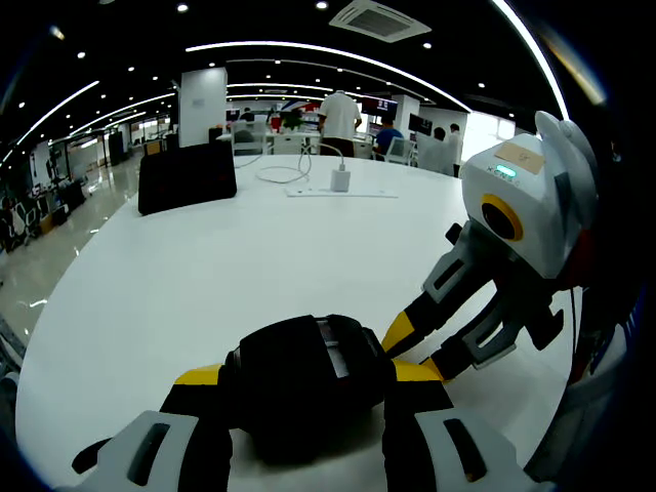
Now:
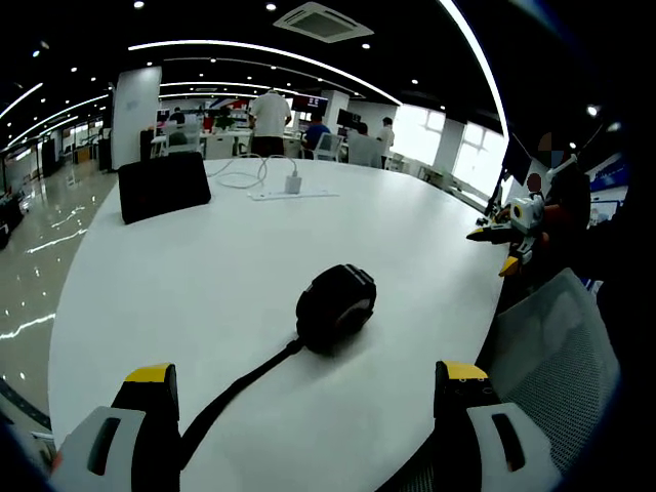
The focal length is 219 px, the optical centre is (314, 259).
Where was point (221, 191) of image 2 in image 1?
[256, 185]
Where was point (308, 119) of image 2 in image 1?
[378, 123]
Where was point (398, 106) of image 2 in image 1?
[468, 113]
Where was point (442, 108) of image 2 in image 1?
[511, 116]
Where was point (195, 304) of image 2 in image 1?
[156, 315]
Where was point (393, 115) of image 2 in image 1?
[462, 122]
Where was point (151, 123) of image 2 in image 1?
[219, 121]
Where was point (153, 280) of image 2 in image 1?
[134, 277]
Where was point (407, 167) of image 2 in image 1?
hidden
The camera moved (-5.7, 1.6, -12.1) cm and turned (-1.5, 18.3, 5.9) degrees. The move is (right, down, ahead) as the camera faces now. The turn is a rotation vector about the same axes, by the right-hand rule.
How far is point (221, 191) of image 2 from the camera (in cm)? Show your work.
Same point in image 1: (256, 185)
Lens distortion: too large to triangulate
Depth ≈ 56.7 cm
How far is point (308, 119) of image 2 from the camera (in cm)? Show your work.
Same point in image 1: (378, 123)
Lens distortion: too large to triangulate
Depth ≈ 360.9 cm
